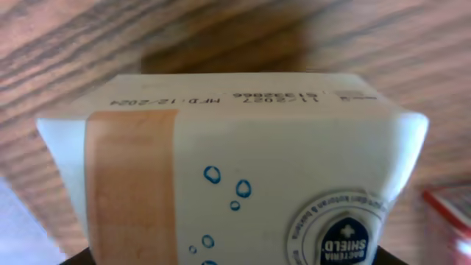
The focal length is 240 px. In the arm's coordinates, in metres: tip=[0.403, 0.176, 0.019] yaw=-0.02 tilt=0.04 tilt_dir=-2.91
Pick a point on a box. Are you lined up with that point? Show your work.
Box: at (229, 168)
Where the gripper would land: (235, 183)
Gap right in the picture ≈ 0.000 m
Gap up in the picture ≈ 0.042 m
Picture right, in the arm's axes = (cos(yaw), sin(yaw)) = (cos(-0.02), sin(-0.02)) = (1.000, -0.020)
Picture up, in the arm's axes = (-sin(yaw), cos(yaw)) = (0.020, 1.000)
Move = gap right * picture right + gap up * picture up = 0.000 * (1.000, -0.020) + 0.042 * (0.020, 1.000) = (0.001, 0.042) m
Target = tip + move = (0.403, 0.176) + (0.001, 0.042) = (0.404, 0.218) m
Length of the move = sqrt(0.001^2 + 0.042^2) = 0.042 m
Lined up (within 0.02 m)? 0.042 >= 0.02, so no
